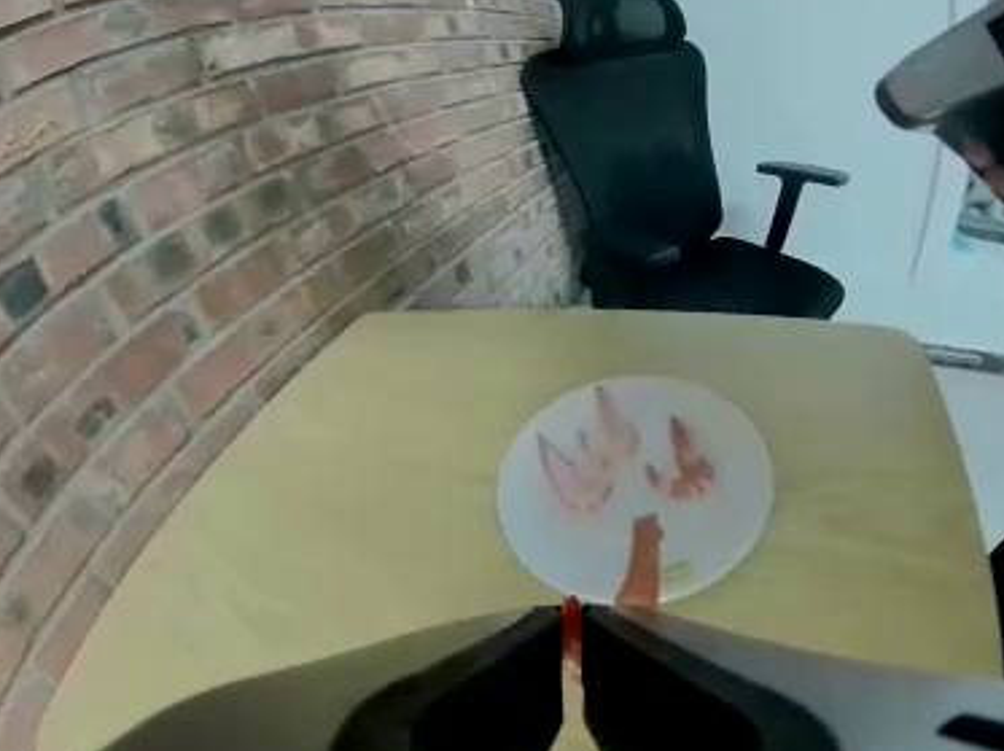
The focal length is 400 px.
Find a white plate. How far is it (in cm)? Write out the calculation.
Pixel: (604, 461)
Edge pixels: (499, 489), (771, 489)
Span in pixels = 771 - 499 = 272 px
True span ≈ 15.2 cm
Depth = focal length × true span / span in pixels = 400 × 15.2 / 272 = 22.4 cm
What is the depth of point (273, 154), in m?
0.353
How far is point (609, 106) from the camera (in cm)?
84.3
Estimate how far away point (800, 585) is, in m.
0.168
